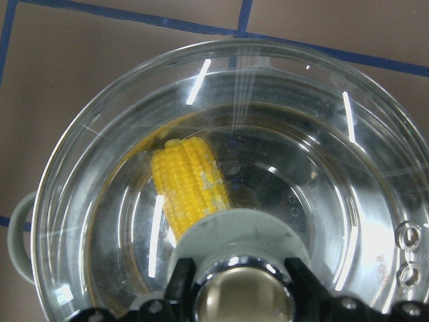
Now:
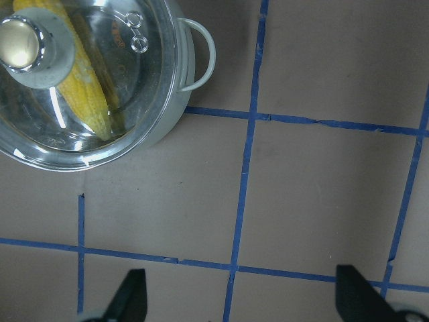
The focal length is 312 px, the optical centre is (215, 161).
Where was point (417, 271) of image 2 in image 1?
out of view
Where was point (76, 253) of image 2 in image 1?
out of view
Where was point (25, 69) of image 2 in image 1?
out of view
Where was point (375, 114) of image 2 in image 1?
out of view
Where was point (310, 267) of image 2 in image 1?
out of view
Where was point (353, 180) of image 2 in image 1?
out of view
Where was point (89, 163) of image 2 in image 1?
out of view
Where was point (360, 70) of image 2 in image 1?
out of view
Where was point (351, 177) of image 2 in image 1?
out of view
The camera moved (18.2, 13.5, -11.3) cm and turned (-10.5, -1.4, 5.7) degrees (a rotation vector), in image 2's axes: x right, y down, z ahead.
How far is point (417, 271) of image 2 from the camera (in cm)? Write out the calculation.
Same point in image 1: out of view, so can't triangulate
Estimated depth ≈ 47.2 cm
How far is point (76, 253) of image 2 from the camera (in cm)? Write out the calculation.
Same point in image 1: out of view, so can't triangulate
Estimated depth ≈ 49.9 cm
